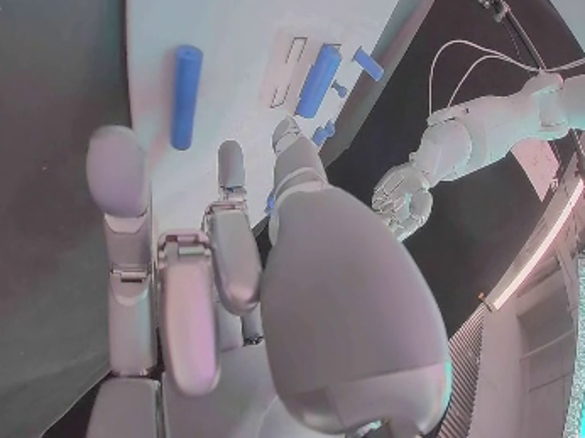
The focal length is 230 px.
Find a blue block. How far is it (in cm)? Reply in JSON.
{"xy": [186, 60], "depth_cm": 9.1}
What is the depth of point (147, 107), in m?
0.104
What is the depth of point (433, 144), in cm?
34.3
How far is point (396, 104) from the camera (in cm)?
68.6
